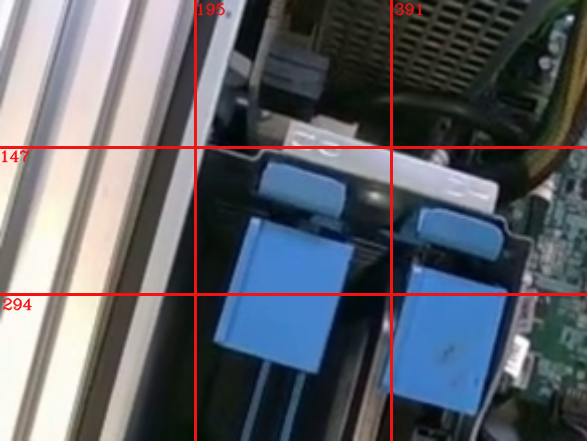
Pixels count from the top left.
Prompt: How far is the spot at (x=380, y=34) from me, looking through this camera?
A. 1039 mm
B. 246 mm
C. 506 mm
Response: B

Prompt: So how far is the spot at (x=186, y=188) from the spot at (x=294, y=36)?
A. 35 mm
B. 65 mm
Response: B

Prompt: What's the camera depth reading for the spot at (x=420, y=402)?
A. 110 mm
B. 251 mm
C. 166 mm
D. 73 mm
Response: C

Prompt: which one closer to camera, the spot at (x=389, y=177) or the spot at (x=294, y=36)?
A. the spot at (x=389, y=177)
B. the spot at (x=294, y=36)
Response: A

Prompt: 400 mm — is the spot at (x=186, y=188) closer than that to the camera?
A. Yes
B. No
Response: A

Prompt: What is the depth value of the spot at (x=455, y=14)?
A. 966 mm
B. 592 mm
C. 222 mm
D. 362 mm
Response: C

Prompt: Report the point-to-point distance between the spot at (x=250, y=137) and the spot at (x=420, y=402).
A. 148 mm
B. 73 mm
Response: B

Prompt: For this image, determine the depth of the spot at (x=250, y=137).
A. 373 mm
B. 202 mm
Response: B

